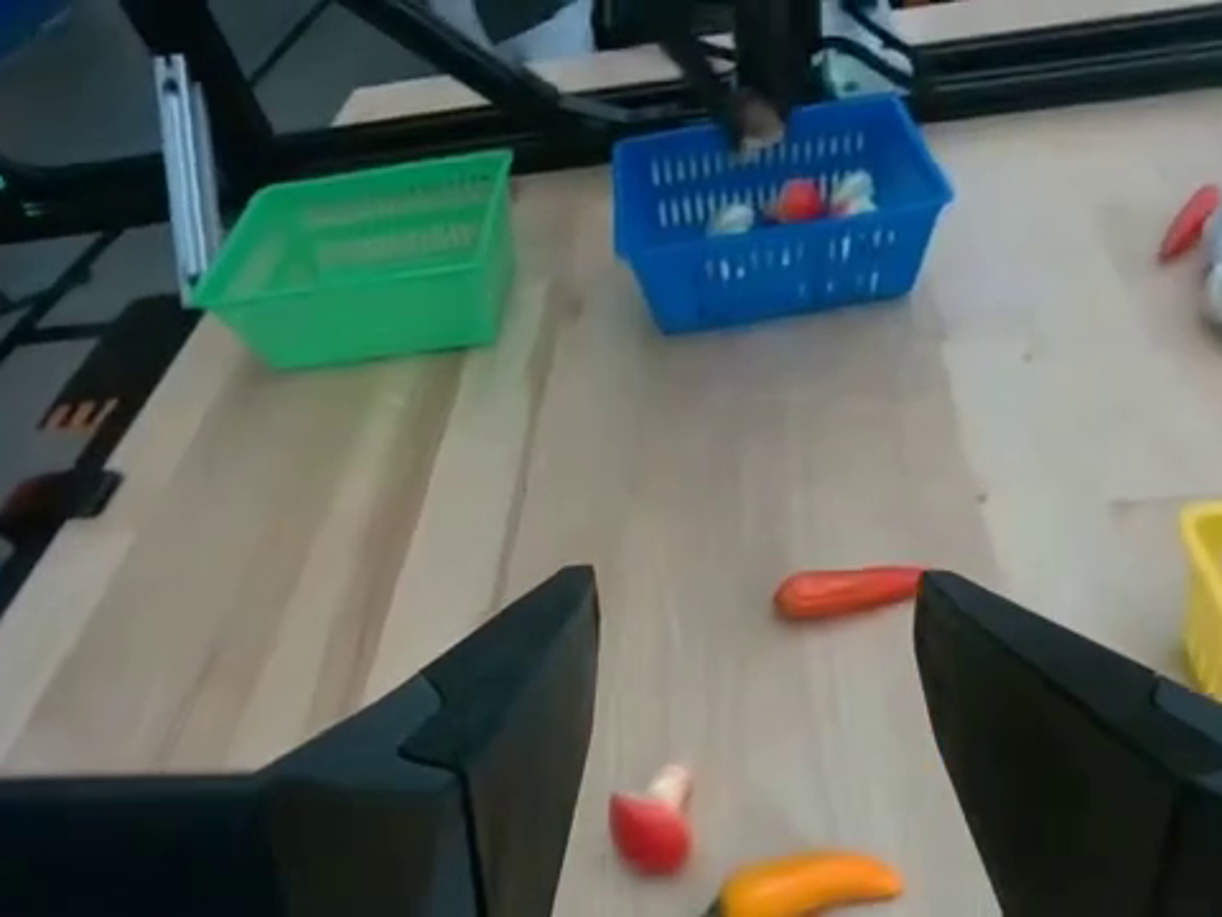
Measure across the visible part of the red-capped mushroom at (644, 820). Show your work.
Actual size ≈ 2.2 cm
Endpoints: (609, 820), (686, 820)
Size in the image = 686 - 609 = 77 px
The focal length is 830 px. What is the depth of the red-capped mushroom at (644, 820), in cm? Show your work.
Distance from the camera = focal length · actual size / size in the image = 830 · 2.2 / 77 = 23.7 cm
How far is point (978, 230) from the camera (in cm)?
43.5
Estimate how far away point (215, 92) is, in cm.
51.5
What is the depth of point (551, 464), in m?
0.368
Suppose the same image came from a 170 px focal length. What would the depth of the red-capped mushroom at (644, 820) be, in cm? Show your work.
Distance from the camera = focal length · actual size / size in the image = 170 · 2.2 / 77 = 4.9 cm
